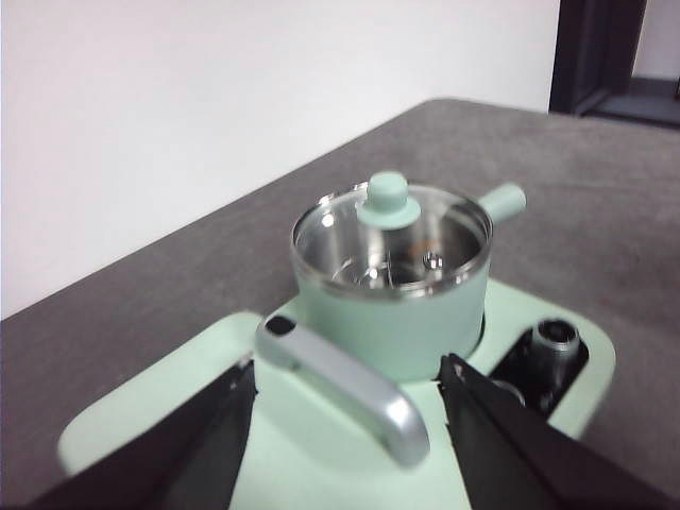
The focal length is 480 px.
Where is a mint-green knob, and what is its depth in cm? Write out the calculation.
Pixel: (388, 209)
Edges: (381, 229), (403, 177)
Apparent span = sqrt((403 - 381)**2 + (229 - 177)**2) = 56 px
True span ~ 4.2 cm
Depth = focal length * true span / apparent span = 480 * 4.2 / 56 = 36.0 cm
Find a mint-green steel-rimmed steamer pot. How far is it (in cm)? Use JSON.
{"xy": [421, 300], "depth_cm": 32.4}
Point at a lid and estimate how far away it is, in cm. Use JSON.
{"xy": [372, 223], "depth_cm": 36.4}
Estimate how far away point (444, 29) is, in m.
1.01
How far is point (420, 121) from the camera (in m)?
0.95
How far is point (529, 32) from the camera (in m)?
1.28
